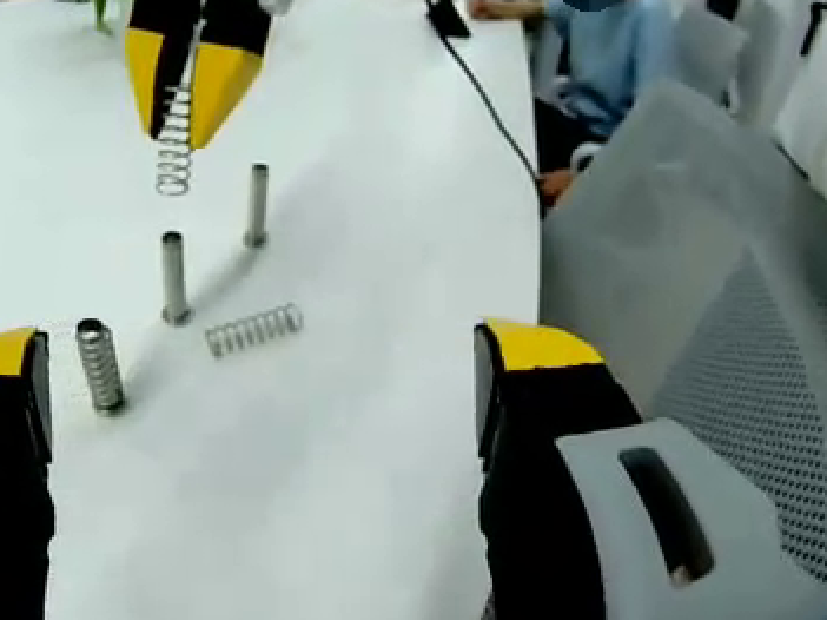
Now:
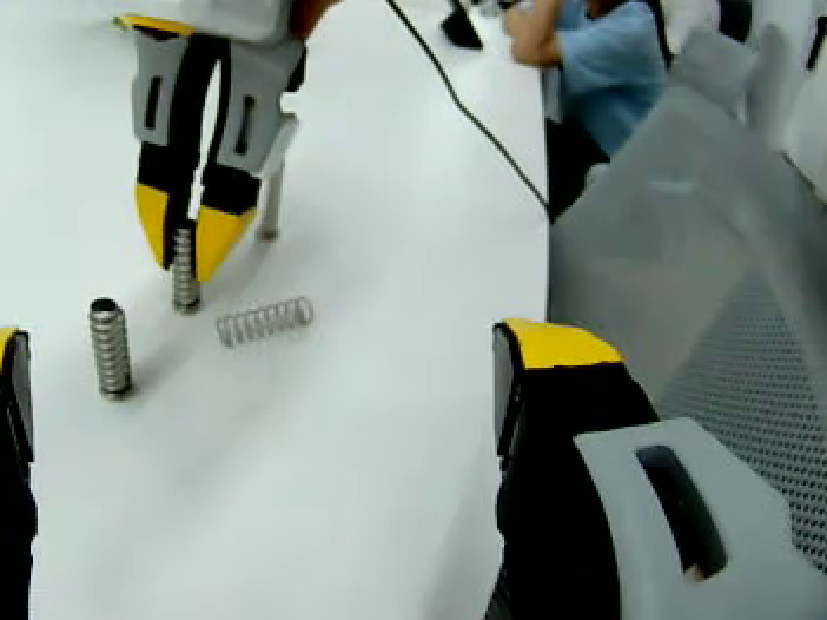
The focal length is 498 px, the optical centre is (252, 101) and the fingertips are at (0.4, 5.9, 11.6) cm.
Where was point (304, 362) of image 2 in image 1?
[294, 368]
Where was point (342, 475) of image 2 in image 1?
[332, 481]
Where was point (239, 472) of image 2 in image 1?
[232, 482]
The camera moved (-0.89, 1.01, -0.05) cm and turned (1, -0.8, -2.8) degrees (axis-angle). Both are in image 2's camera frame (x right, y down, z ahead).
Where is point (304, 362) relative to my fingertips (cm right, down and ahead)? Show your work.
Match in image 1: (294, 368)
Lens distortion: too large to triangulate
Depth ≈ 23.5 cm
Right of the camera ≈ 2.7 cm
Down from the camera ≈ 13.7 cm
Offset = (right, down, depth) - fingertips = (2.7, 13.7, 23.5) - (0.4, 5.9, 11.6) = (2.3, 7.8, 11.9) cm
Would the fingertips close on that exact spot? no
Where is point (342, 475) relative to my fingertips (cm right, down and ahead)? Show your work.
Match in image 1: (332, 481)
Lens distortion: too large to triangulate
Depth ≈ 17.0 cm
Right of the camera ≈ 3.9 cm
Down from the camera ≈ 16.3 cm
Offset = (right, down, depth) - fingertips = (3.9, 16.3, 17.0) - (0.4, 5.9, 11.6) = (3.5, 10.4, 5.4) cm
Would the fingertips close on that exact spot? no
